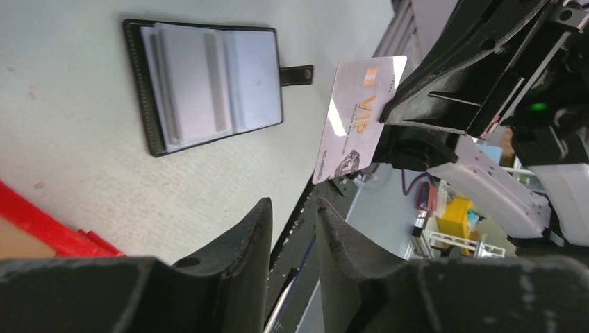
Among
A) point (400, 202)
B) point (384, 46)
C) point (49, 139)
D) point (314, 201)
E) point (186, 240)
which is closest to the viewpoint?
point (49, 139)

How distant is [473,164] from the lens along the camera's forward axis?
402 millimetres

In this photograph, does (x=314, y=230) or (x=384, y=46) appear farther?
(x=384, y=46)

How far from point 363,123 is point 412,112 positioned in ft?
0.13

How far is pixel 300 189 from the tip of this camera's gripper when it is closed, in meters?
0.26

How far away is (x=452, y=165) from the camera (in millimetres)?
396

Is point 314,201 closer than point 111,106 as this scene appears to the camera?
No

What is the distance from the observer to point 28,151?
185 mm

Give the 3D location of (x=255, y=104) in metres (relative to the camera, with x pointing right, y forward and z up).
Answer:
(-0.042, 0.309, 0.066)

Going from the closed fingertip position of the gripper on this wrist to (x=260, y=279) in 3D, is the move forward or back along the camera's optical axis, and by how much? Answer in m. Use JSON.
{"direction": "back", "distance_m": 0.048}

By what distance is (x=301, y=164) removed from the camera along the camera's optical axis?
40.3 cm

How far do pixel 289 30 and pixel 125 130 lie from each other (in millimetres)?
215

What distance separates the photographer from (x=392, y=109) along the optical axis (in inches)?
7.64

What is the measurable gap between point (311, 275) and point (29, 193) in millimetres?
363

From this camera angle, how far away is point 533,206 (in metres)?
0.42

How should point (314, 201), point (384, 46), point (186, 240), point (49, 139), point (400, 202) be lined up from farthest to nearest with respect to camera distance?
point (400, 202)
point (384, 46)
point (314, 201)
point (186, 240)
point (49, 139)

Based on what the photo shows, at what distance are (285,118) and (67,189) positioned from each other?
230mm

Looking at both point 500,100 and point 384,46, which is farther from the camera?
point 384,46

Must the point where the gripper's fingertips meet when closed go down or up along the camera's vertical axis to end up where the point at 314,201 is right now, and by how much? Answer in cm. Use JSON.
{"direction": "down", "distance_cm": 3.2}

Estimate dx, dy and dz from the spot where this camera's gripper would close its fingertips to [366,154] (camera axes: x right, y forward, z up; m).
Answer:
(0.052, 0.067, 0.028)

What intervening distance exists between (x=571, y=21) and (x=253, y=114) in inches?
9.90

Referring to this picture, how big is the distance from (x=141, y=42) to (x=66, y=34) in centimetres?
4.4

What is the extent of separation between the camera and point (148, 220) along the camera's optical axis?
252mm

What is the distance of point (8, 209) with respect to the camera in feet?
0.40

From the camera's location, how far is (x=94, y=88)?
0.21 meters

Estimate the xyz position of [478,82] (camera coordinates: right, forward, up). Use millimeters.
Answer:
(132, 215, 62)

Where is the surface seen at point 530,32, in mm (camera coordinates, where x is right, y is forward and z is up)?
(151, 191, 88)
